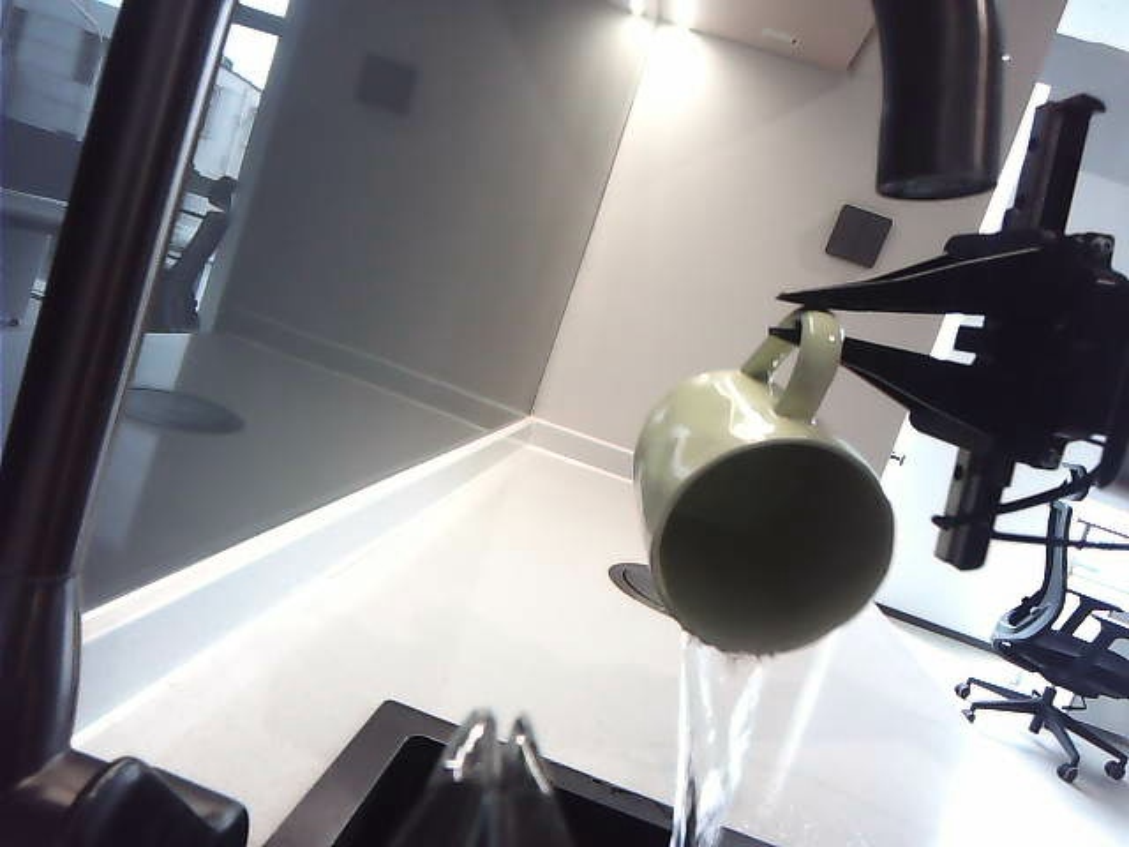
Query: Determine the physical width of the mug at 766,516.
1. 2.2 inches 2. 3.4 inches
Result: 2
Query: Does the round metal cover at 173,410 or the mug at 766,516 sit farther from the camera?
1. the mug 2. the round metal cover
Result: 2
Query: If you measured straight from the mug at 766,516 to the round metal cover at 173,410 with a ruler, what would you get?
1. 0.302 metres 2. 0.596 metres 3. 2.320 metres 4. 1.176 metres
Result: 1
